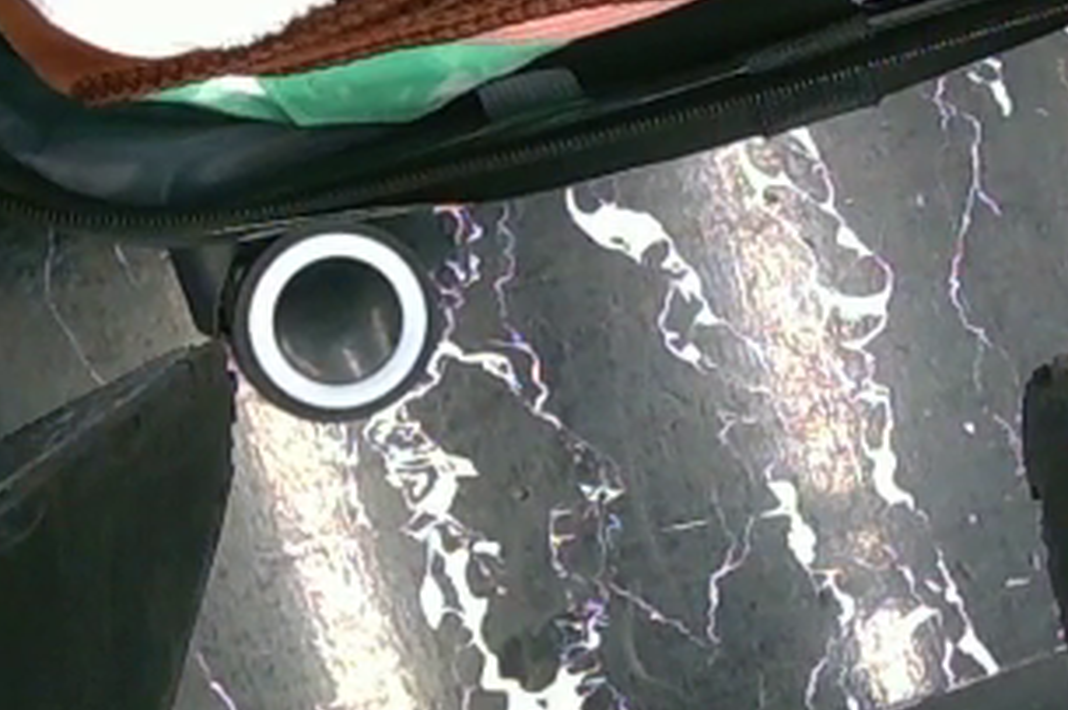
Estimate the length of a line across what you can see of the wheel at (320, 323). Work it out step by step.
Real size ≈ 5.2 cm
Edges: (229, 323), (432, 323)
Size in pixels = 432 - 229 = 203 px
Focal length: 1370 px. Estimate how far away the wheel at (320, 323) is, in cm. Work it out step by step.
Distance = focal length * real size / size in pixels = 1370 * 5.2 / 203 = 35.1 cm
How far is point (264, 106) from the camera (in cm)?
30.3
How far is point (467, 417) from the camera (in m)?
0.416
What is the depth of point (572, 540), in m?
0.422
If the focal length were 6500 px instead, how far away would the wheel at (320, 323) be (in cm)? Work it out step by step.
Distance = focal length * real size / size in pixels = 6500 * 5.2 / 203 = 166.5 cm
